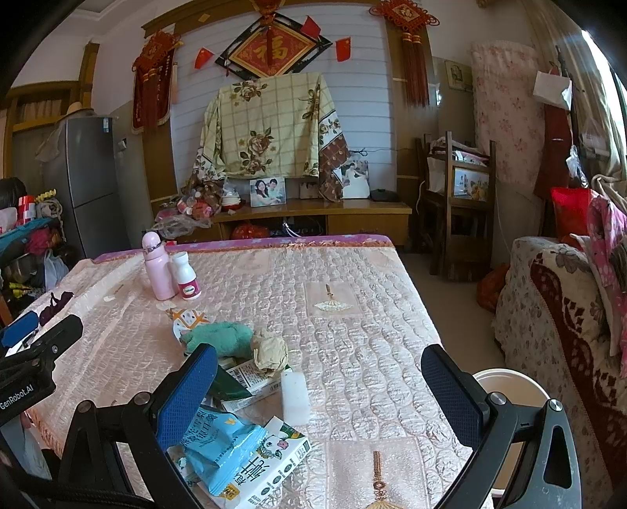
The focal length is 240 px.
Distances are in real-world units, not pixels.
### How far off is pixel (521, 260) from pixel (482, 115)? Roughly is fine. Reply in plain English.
The distance separating pixel (482, 115) and pixel (521, 260) is roughly 4 feet.

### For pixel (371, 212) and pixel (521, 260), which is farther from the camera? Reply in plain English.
Of pixel (371, 212) and pixel (521, 260), the camera is farther from pixel (371, 212).

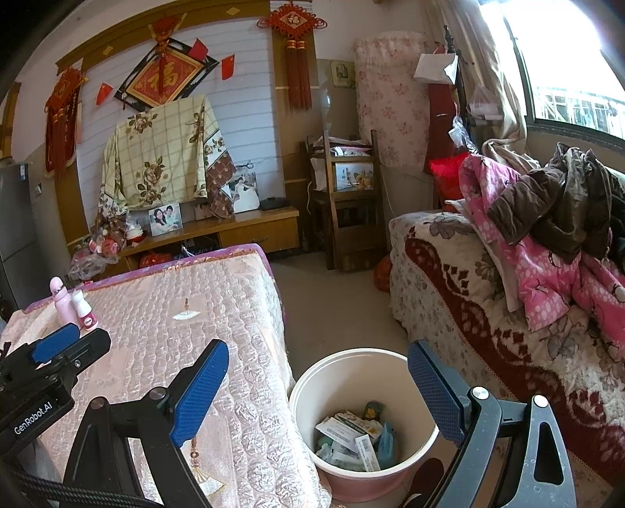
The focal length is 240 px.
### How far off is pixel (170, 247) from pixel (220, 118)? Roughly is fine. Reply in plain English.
The distance separating pixel (220, 118) and pixel (170, 247) is roughly 3 feet.

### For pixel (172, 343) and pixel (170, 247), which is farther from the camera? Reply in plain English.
Of pixel (172, 343) and pixel (170, 247), the camera is farther from pixel (170, 247).

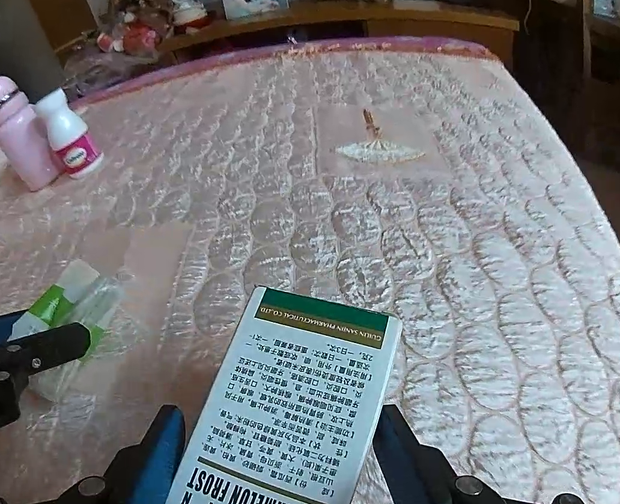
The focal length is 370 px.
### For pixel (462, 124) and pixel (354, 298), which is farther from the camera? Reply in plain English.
Of pixel (462, 124) and pixel (354, 298), the camera is farther from pixel (462, 124).

